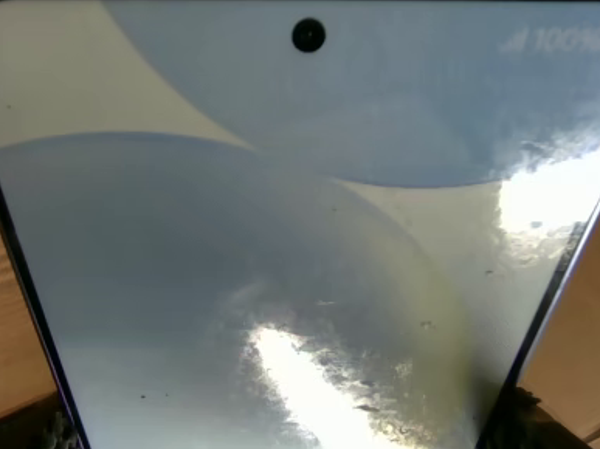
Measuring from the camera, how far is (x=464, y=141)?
0.06 metres

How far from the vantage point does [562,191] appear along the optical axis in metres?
0.07

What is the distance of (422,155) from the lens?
0.06 metres

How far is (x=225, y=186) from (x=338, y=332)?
3.0cm

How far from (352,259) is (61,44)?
0.04m

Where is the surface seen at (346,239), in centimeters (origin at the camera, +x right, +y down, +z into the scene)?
(0.6, 0.2, 6.9)

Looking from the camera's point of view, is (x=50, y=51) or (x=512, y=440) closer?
(x=50, y=51)

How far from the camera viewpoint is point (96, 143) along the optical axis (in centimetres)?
6.0

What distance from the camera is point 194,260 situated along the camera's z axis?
0.231ft

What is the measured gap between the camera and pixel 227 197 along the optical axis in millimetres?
65

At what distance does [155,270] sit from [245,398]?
0.098 ft

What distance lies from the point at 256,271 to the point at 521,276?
0.04m

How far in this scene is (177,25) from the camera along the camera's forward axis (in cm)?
5.3

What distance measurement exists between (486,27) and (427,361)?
0.167 feet

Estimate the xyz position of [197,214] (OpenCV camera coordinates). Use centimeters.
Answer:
(-1.4, -0.1, 6.6)

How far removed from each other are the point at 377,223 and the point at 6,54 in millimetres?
49

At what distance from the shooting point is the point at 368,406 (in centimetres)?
8.7

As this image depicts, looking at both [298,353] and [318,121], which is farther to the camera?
[298,353]

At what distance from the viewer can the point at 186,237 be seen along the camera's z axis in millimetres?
68

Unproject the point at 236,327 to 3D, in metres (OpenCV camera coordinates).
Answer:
(-0.010, 0.016, 0.077)
